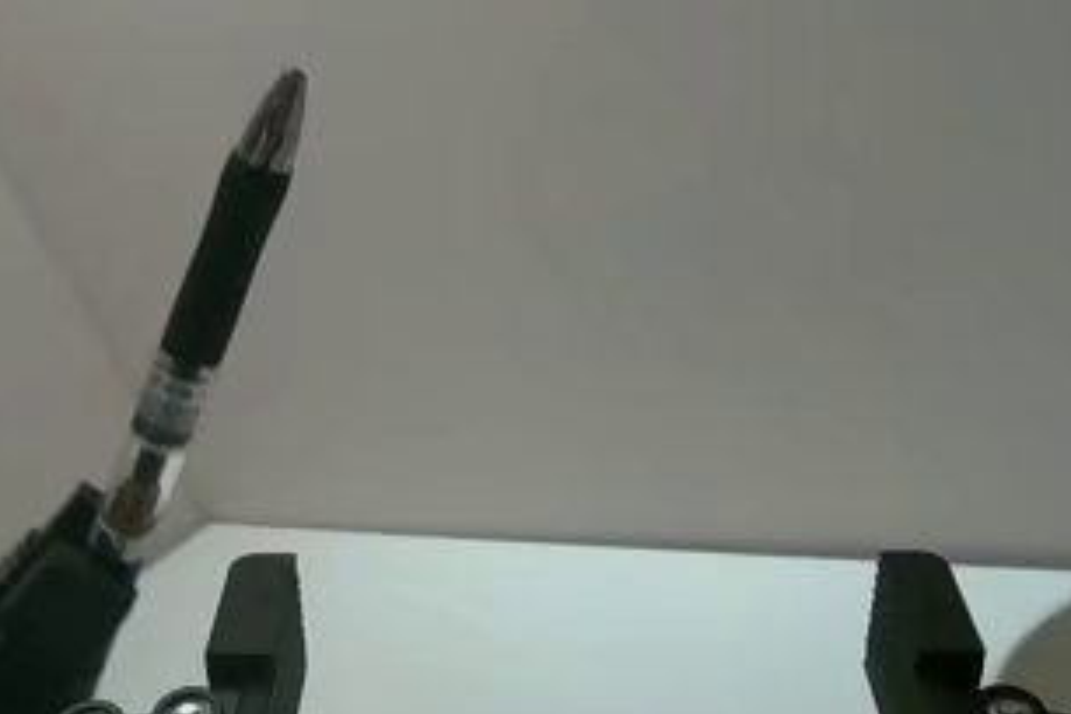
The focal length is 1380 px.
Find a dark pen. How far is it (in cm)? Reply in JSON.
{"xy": [257, 180], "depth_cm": 22.5}
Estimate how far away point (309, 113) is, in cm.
67.7
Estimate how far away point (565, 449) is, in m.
0.683
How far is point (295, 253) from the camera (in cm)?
75.5
